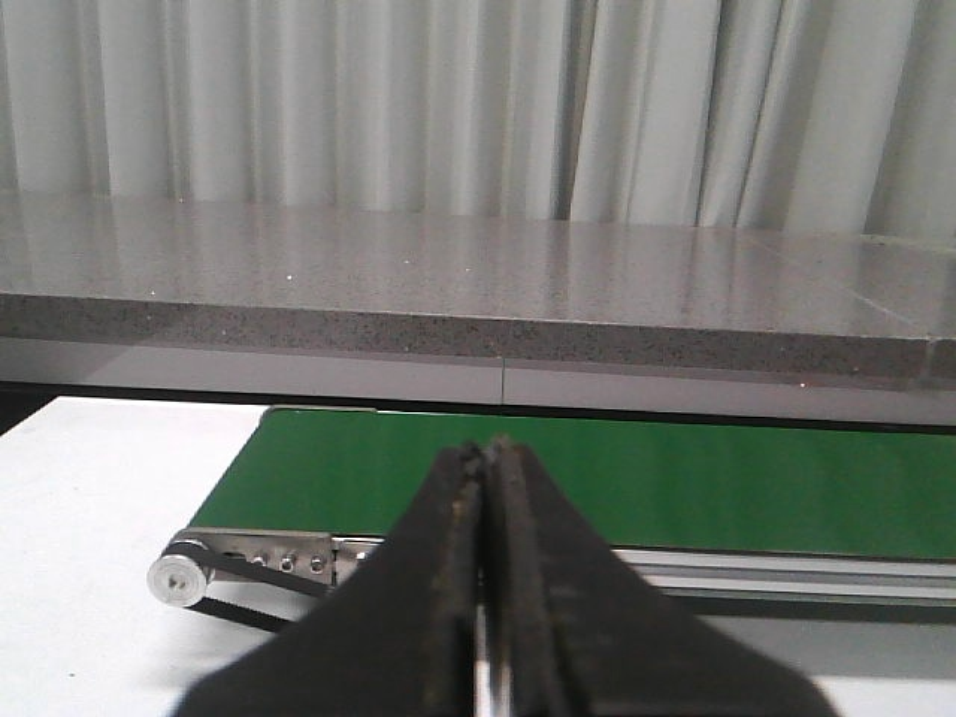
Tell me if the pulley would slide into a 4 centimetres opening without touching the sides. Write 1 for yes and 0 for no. 1
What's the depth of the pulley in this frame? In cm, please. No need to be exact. Roughly 35 centimetres.
